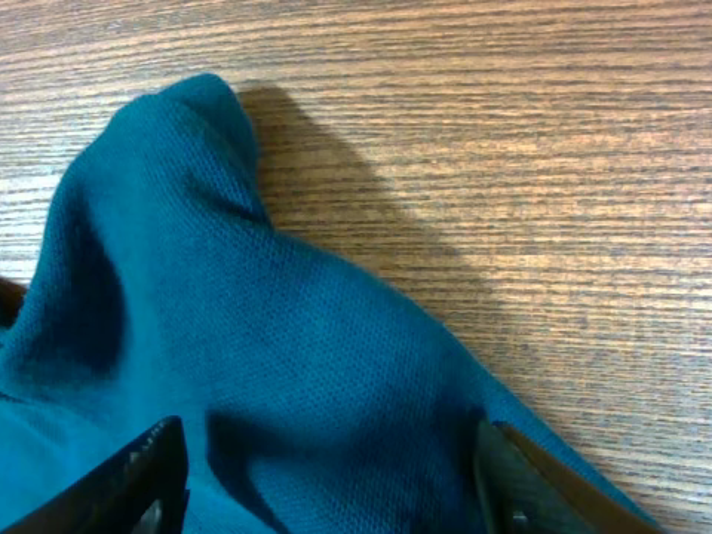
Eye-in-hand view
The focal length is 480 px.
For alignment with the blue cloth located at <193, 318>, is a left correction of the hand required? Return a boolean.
true

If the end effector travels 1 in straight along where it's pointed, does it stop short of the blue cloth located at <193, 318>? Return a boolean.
false

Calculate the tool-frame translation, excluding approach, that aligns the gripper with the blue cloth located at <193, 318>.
left 1.2 in, up 0.8 in

